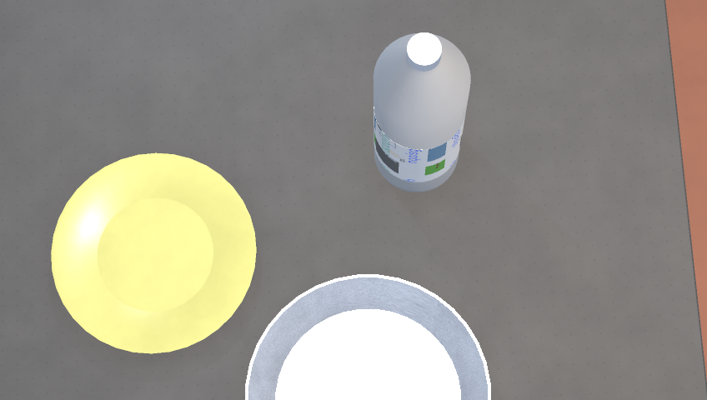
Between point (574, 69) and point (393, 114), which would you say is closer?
point (393, 114)

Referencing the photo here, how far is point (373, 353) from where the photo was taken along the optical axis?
162.4 cm

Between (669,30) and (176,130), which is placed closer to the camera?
(176,130)

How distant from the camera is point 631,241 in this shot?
1.65m

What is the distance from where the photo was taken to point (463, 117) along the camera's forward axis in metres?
1.52

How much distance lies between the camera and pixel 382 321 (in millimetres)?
1633

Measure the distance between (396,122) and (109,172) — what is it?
14.08 inches

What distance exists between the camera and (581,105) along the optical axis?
5.550 feet

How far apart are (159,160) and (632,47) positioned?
511 millimetres

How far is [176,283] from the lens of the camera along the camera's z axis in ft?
5.40

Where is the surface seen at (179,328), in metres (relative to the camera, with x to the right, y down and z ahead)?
(-0.175, 0.130, 1.626)

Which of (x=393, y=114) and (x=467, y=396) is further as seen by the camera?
(x=467, y=396)

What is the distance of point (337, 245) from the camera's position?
1657mm

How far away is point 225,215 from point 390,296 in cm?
19.0

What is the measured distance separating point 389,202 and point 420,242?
2.11 inches

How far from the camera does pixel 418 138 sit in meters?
1.49

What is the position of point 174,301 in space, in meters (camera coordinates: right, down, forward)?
(-0.182, 0.103, 1.641)
